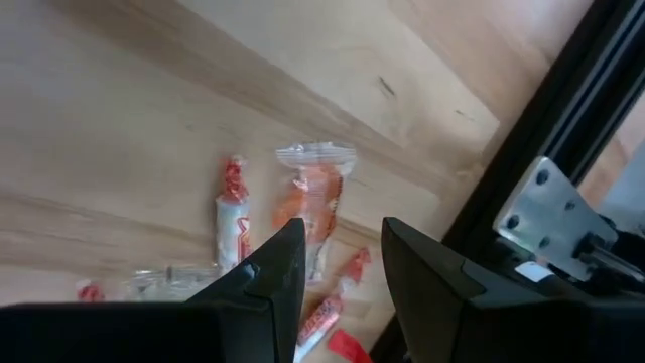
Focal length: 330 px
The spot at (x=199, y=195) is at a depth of 12.5 centimetres.
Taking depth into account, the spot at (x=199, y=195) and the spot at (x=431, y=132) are 11.6 centimetres apart.
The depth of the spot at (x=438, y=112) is 16.5 centimetres.
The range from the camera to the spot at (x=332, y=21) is 12.3 centimetres.
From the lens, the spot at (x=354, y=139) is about 14.7 centimetres away.
